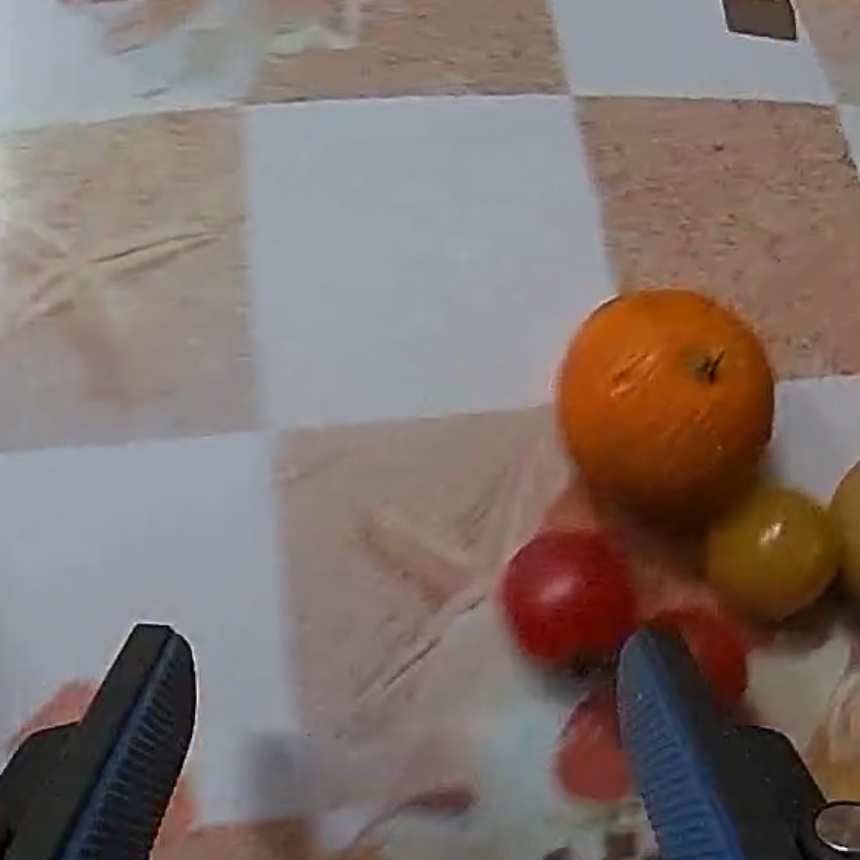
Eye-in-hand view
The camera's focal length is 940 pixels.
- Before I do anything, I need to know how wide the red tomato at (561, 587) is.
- It measures about 0.8 inches.
